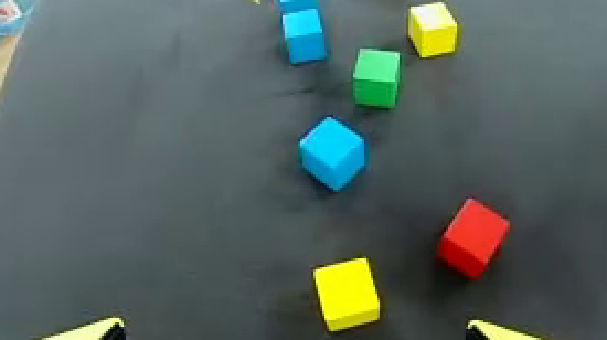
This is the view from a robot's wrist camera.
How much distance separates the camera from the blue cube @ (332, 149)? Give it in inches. The camera is 11.6 inches from the blue cube @ (332, 149).
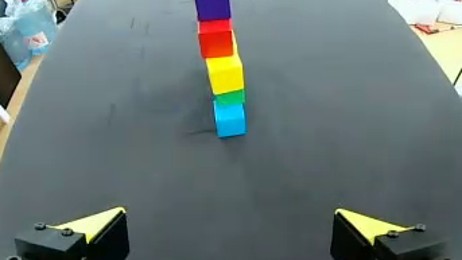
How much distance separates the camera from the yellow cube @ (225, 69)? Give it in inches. The camera is 10.0 inches from the yellow cube @ (225, 69).
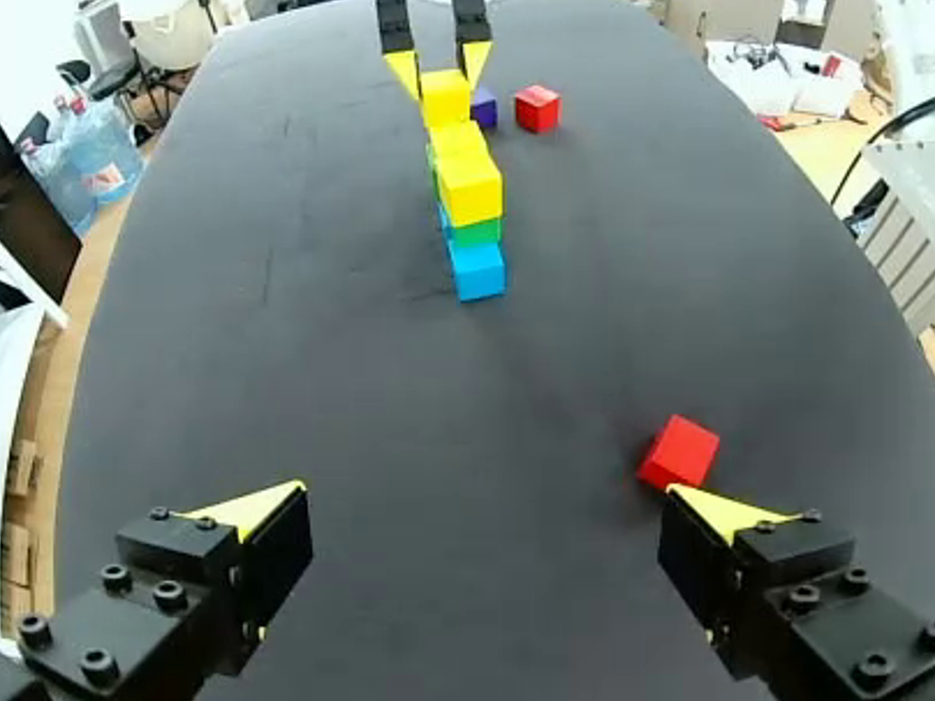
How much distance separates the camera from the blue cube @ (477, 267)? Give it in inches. The camera is 11.9 inches from the blue cube @ (477, 267).
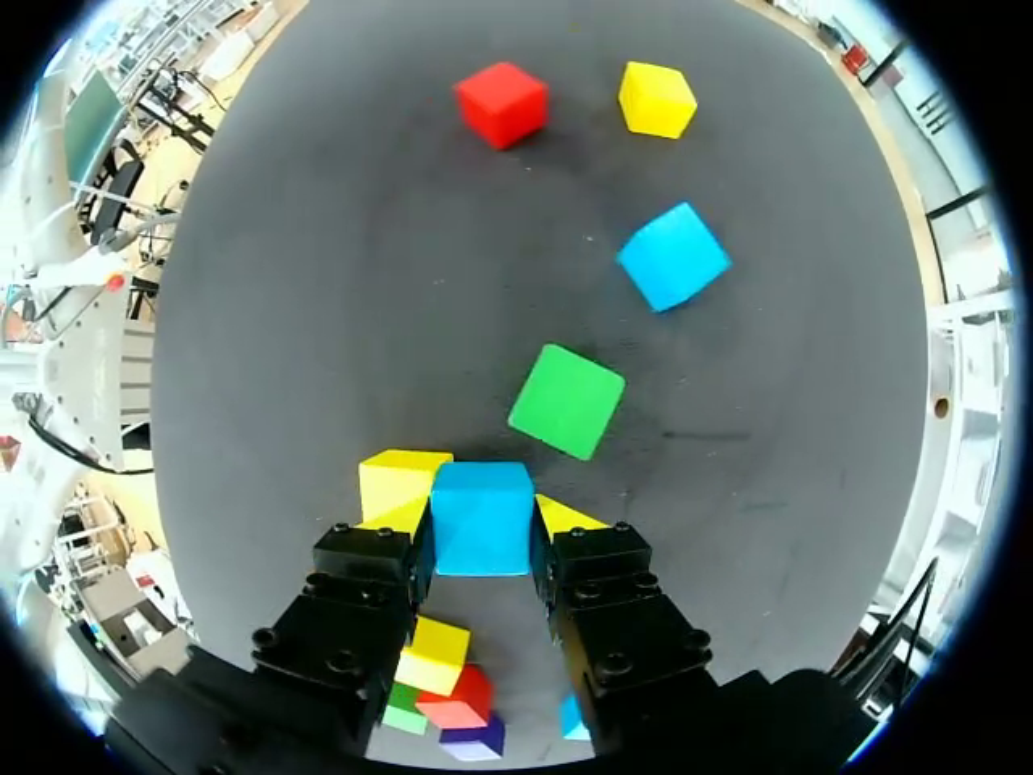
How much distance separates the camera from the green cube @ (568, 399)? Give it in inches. The camera is 4.2 inches from the green cube @ (568, 399).
